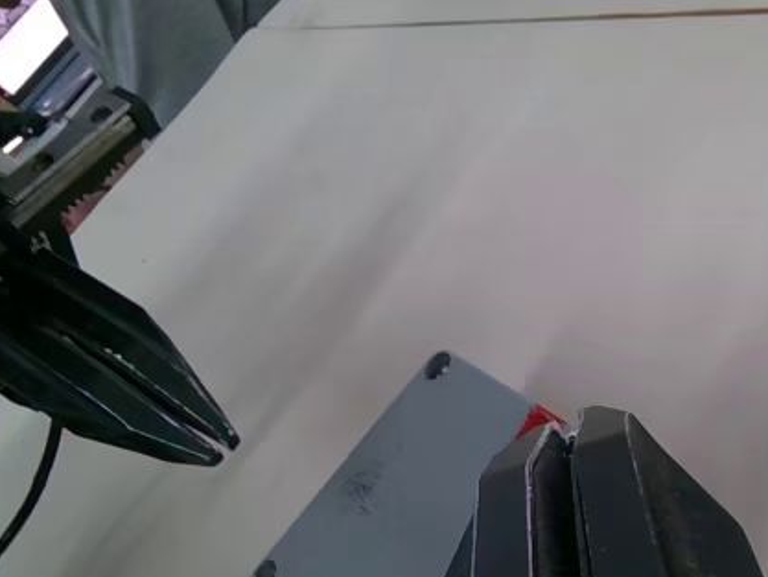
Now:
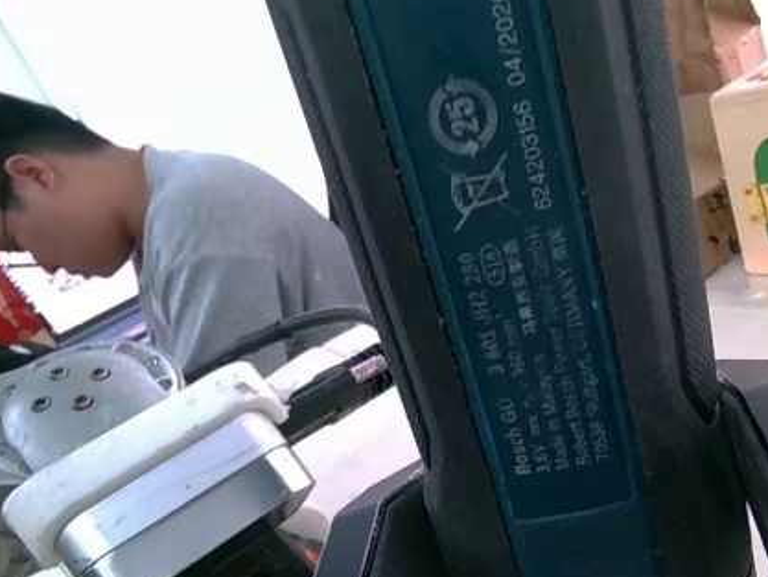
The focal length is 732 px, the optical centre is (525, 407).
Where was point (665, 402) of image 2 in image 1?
moved
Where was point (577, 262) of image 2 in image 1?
moved
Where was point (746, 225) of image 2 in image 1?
out of view
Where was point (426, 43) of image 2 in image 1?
moved
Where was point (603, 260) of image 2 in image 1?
moved
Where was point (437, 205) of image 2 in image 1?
moved
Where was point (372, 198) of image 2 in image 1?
moved
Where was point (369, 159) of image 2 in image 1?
moved
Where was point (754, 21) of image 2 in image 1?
out of view
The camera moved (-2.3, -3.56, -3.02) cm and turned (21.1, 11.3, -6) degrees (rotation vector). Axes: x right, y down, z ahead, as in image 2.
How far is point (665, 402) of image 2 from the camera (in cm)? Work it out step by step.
Match in image 1: it moved, so can't triangulate
Estimated depth ~ 6.8 cm
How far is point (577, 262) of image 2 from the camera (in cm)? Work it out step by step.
Match in image 1: it moved, so can't triangulate
Estimated depth ~ 6.2 cm
